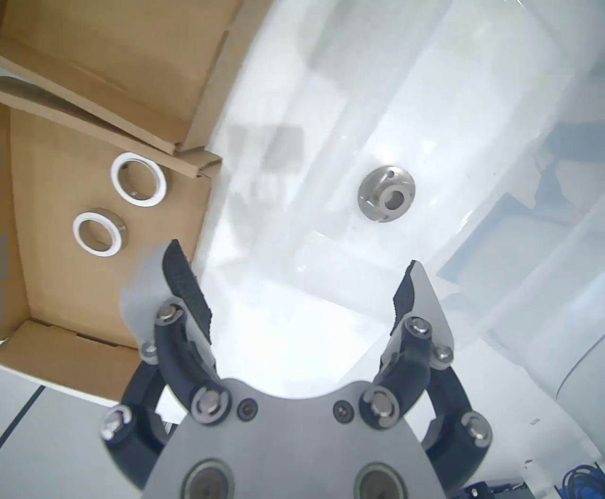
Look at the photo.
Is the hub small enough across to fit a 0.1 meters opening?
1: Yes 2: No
1
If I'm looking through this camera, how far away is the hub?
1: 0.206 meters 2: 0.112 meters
1
